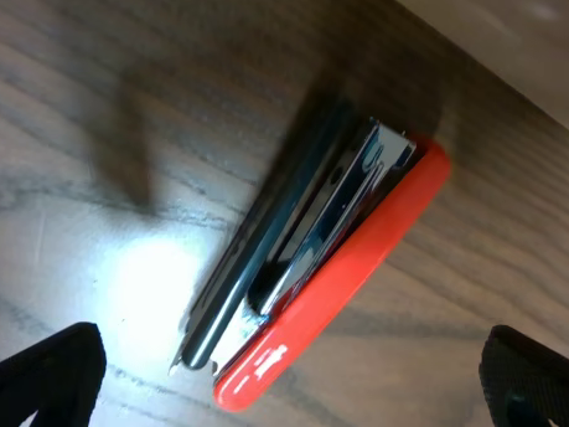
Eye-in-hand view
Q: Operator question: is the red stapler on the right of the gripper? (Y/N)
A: Y
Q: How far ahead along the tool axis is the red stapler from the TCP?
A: 2.7 centimeters
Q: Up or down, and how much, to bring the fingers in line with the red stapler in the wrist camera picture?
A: up: 1.7 centimeters
